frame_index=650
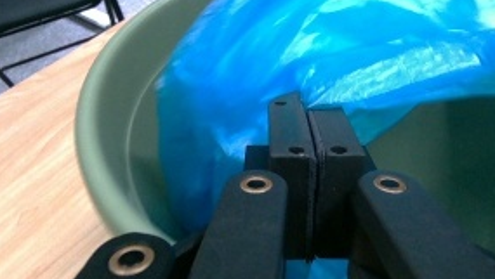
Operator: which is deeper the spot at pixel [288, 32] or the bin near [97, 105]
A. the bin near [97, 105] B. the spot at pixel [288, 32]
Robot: A
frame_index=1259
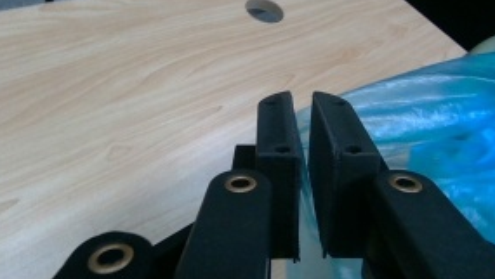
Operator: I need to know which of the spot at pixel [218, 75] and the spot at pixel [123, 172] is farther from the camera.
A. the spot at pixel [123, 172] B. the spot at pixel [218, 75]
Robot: B
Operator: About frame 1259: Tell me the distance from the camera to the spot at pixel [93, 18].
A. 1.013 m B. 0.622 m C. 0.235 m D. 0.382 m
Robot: D
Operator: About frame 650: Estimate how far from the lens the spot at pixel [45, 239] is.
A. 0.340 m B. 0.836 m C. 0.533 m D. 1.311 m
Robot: A
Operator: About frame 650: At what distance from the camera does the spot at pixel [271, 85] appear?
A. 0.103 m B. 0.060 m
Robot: A
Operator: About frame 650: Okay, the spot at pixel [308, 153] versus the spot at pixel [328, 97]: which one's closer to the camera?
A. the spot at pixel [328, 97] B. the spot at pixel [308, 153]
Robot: B
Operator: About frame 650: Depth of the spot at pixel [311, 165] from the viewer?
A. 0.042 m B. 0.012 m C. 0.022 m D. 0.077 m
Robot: D
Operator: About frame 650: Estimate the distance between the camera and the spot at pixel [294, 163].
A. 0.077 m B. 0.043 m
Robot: A
